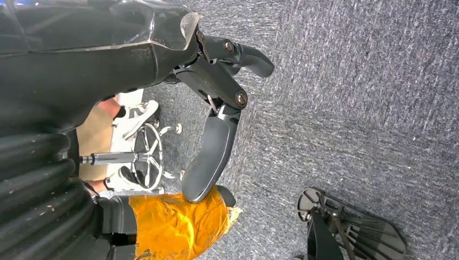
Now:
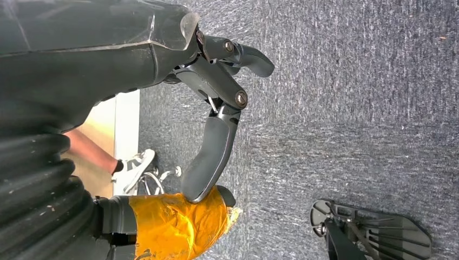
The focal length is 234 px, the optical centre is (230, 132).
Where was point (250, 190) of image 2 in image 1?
[246, 163]
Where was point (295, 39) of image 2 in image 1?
[328, 18]
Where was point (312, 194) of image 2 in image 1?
[305, 180]
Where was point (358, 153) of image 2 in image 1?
[361, 153]
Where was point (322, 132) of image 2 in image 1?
[331, 124]
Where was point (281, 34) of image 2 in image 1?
[314, 9]
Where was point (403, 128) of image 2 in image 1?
[414, 139]
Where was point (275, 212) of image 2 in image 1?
[265, 189]
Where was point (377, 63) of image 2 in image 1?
[409, 65]
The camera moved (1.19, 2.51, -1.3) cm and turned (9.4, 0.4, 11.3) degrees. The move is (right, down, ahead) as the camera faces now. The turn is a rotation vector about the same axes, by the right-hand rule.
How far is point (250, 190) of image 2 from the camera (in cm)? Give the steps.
Same point in image 1: (246, 163)
Lens distortion: small
With the camera's turn undone = (246, 163) rotated by (-9.4, -0.4, -11.3) degrees = (255, 199)
Shift in y = 199 - 190 = 9 px, too small to triangulate
Estimated depth ≈ 74.1 cm
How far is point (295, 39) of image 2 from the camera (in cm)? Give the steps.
Same point in image 1: (328, 18)
Lens distortion: small
With the camera's turn undone = (328, 18) rotated by (-9.4, -0.4, -11.3) degrees = (301, 47)
Shift in y = 47 - 39 = 8 px, too small to triangulate
Estimated depth ≈ 63.5 cm
